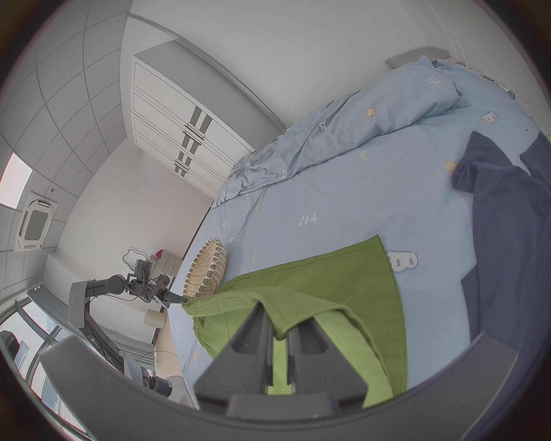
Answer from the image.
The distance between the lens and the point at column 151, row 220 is 2712 mm.
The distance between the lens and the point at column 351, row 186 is 322 mm.
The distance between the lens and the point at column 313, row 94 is 1054 mm.
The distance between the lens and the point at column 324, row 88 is 971 mm.
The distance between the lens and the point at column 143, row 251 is 2551 mm.
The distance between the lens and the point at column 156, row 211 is 2788 mm.
